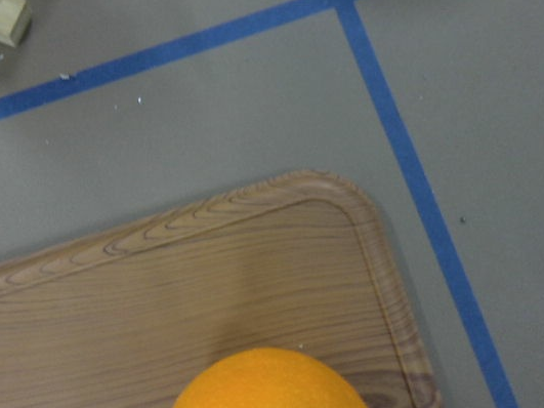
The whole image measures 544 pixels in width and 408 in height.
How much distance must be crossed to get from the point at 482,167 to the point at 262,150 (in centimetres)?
10.4

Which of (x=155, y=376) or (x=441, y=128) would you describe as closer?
(x=155, y=376)

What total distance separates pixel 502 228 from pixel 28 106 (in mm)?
230

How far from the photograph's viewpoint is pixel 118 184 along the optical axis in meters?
0.221

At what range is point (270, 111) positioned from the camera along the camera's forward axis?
0.744 feet

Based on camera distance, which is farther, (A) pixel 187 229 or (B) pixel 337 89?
(B) pixel 337 89

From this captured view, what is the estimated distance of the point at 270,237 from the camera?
0.691 ft

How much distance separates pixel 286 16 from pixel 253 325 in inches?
5.76

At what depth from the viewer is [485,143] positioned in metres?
0.228

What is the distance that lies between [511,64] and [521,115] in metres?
0.026

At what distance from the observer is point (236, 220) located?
21.0cm

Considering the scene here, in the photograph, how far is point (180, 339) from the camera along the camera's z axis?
0.671 ft

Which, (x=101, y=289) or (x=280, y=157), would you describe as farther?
(x=280, y=157)

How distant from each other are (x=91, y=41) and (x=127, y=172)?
0.066 m

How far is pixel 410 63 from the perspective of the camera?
0.230 metres

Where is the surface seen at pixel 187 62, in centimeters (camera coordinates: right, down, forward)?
(-4.0, -6.8, 22.7)

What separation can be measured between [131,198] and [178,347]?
0.071 m

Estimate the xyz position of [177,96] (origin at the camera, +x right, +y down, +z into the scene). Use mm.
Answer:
(-45, -51, 226)

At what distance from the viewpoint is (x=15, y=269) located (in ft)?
0.671

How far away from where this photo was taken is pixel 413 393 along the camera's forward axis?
20.7 cm

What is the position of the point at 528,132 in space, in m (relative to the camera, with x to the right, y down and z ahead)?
(0.121, -0.034, 0.228)
